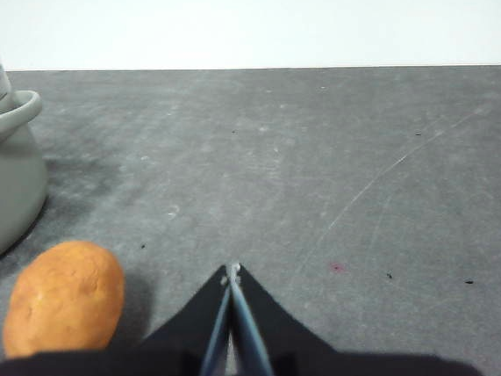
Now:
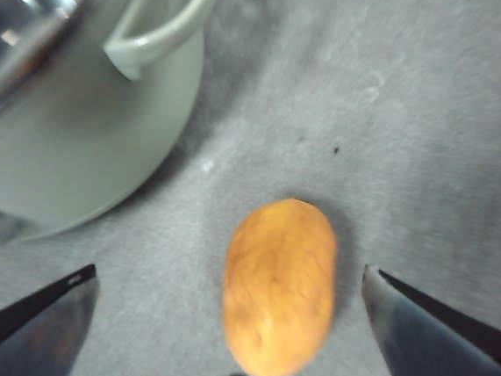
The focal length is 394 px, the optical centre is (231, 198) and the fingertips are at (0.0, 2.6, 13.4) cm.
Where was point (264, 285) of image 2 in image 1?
[42, 273]
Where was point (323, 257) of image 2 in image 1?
[101, 263]
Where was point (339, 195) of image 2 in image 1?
[142, 271]
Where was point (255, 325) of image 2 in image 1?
[28, 302]
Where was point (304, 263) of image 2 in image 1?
[82, 261]
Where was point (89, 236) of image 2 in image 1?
out of view
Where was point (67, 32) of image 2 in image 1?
out of view
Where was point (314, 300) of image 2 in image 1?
[86, 281]
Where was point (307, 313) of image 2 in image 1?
[78, 288]
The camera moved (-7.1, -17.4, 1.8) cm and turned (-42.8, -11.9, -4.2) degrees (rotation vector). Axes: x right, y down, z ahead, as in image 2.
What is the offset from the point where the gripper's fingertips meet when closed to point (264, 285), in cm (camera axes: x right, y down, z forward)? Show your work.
In image 1: (42, 273)
Lens distortion: small
Without the rotation = (42, 273) rotated by (42.8, 11.9, 4.2) degrees = (122, -56)
Shift in y = -56 - 285 = -341 px
Pixels from centre = -56 - 198 = -254 px
Depth = (focal length * move down - pixels from centre * move ahead) / shift = (394 * (-17.4) - (-254) * 1.8) / (-341) = (-6855.6 - (-457.2)) / (-341) = -6398.4 / (-341) = 18.8 cm
Right of the camera = (x - centre x) * depth / focal length = (264 - 231) * 18.8 / 394 = 1.6 cm
Down from the camera = (y - centre y) * depth / focal length = (285 - 198) * 18.8 / 394 = 4.2 cm
Offset = (right, down, depth) - fingertips = (1.6, 4.2, 18.8) - (0.0, 2.6, 13.4) = (1.6, 1.6, 5.4) cm
Would closing now pinch that exact spot? no
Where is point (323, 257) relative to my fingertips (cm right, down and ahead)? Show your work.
In image 1: (101, 263)
Lens distortion: small
Without the rotation = (101, 263) rotated by (42.8, 11.9, 4.2) degrees = (183, -67)
Shift in y = -67 - 257 = -324 px
Pixels from centre = -67 - 198 = -265 px
Depth = (focal length * move down - pixels from centre * move ahead) / shift = (394 * (-17.4) - (-265) * 1.8) / (-324) = (-6855.6 - (-477)) / (-324) = -6378.6 / (-324) = 19.7 cm
Right of the camera = (x - centre x) * depth / focal length = (323 - 231) * 19.7 / 394 = 4.6 cm
Down from the camera = (y - centre y) * depth / focal length = (257 - 198) * 19.7 / 394 = 2.9 cm
Offset = (right, down, depth) - fingertips = (4.6, 2.9, 19.7) - (0.0, 2.6, 13.4) = (4.6, 0.3, 6.3) cm
Would closing now pinch that exact spot? no
